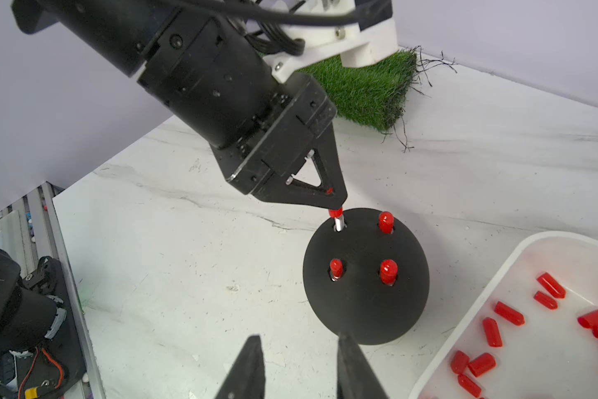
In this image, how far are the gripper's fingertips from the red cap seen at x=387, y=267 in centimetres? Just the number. 13.0
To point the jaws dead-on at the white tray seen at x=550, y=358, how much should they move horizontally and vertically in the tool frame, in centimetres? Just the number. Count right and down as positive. [23.1, 15.4]
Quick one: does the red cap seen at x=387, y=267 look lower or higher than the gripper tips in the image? higher
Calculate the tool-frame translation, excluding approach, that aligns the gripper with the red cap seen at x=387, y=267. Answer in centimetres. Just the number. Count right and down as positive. [6.7, 5.2]
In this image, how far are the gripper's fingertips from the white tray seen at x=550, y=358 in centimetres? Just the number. 29.6
